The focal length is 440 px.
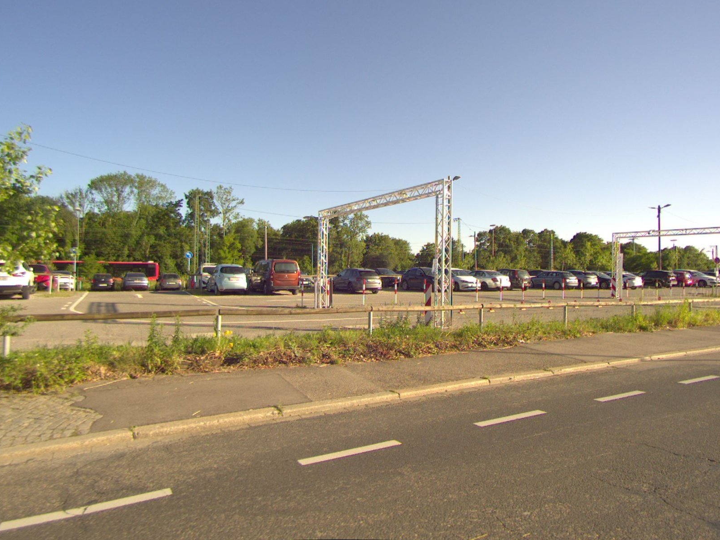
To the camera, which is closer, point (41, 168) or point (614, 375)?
point (41, 168)

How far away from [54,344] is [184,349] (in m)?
2.08

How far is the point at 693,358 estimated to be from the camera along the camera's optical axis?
26.5ft

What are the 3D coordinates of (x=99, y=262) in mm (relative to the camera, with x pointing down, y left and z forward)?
(-723, 25413, 42305)

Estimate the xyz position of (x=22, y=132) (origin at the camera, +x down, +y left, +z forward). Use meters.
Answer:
(-2.09, 5.38, 6.88)

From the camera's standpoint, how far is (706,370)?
23.2 ft

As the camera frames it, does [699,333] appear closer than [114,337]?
No

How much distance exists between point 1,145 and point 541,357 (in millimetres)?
8908

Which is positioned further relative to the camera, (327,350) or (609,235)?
(609,235)

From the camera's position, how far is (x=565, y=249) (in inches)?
1617

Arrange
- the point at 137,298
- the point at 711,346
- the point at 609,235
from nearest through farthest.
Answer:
the point at 711,346 < the point at 137,298 < the point at 609,235

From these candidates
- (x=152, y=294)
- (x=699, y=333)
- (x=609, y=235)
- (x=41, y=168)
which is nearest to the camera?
(x=41, y=168)

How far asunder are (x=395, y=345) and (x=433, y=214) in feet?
12.2

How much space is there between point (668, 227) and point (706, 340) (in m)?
15.6

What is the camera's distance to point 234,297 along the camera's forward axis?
1819 cm

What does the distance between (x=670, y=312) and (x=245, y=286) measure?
58.5ft

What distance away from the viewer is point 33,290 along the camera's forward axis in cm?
2028

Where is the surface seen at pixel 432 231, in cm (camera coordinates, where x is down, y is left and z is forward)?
(-89, -174, 1077)

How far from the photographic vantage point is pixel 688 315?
44.9 feet

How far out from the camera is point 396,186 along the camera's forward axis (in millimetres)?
12041

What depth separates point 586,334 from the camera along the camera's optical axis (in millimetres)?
10659

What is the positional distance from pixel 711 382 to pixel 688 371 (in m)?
0.80

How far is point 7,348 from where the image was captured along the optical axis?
21.5 feet
